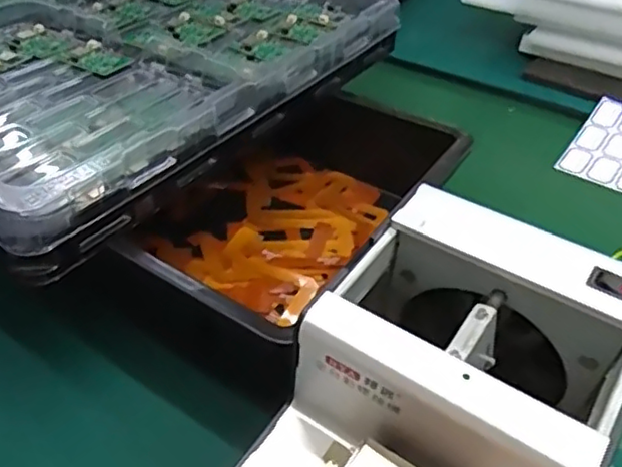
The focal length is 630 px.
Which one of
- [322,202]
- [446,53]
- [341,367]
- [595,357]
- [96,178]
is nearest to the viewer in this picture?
[341,367]

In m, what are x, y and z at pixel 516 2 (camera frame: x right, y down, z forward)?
(0.232, -0.268, 0.774)

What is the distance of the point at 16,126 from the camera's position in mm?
459

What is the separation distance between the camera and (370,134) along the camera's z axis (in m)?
0.658

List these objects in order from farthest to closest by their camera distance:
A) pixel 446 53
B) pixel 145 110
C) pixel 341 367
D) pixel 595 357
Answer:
pixel 446 53, pixel 145 110, pixel 595 357, pixel 341 367

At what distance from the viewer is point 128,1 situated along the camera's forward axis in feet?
2.343

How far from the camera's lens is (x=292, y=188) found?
0.601 m

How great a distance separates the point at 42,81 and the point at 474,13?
21.98 inches

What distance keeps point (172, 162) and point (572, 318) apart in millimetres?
259

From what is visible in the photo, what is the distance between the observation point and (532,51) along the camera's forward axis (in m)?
0.822

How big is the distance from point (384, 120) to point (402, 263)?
32.5cm

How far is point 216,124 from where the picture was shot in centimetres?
46.5

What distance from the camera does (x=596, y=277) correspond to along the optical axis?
313 mm

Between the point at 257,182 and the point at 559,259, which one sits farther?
the point at 257,182

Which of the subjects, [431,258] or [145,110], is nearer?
[431,258]

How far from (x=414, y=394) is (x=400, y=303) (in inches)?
4.11

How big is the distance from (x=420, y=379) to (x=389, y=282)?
4.05 inches

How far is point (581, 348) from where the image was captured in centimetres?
32.4

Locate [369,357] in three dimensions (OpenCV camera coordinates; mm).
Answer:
(24, 53, 278)

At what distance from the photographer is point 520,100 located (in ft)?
2.485

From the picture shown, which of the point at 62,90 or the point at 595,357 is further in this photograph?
the point at 62,90

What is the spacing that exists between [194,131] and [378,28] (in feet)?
0.918

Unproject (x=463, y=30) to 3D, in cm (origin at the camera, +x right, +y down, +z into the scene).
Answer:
(18.9, -25.9, 84.4)
